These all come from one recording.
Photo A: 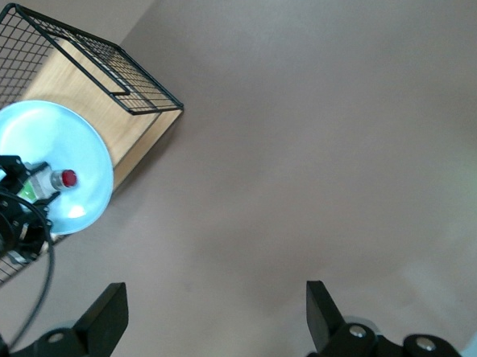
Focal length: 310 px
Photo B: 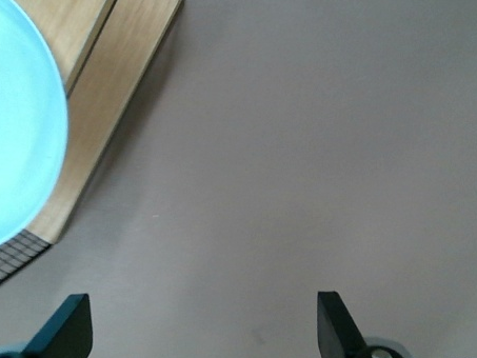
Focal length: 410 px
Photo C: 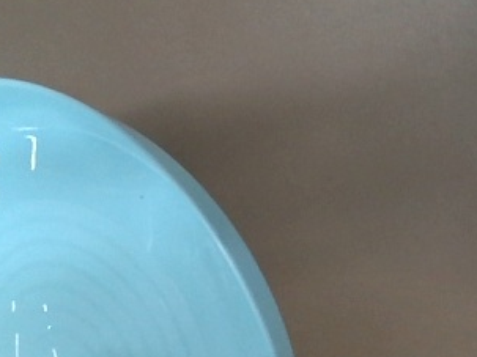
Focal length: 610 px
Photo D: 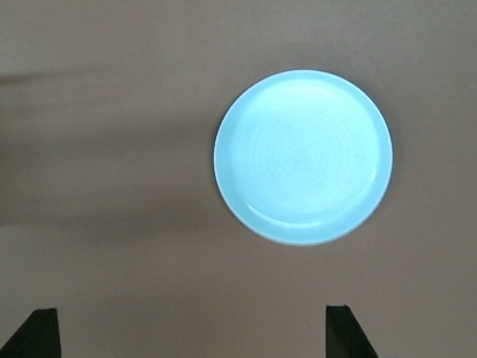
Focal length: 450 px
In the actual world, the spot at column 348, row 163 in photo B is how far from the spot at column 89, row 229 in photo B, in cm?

~28.7 cm

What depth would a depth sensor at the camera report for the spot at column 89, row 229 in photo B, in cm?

It's 44.8 cm away.

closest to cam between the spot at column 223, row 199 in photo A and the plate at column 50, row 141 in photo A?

I'd say the plate at column 50, row 141 in photo A.

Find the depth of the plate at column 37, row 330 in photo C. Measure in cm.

The camera is 19.1 cm from the plate at column 37, row 330 in photo C.

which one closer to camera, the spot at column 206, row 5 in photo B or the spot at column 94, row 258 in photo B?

Should be the spot at column 206, row 5 in photo B.

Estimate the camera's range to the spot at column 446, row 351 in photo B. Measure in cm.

Close to 45.3 cm.

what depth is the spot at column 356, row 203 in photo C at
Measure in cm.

43.2 cm.

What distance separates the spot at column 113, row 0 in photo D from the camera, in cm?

It's about 46.7 cm away.

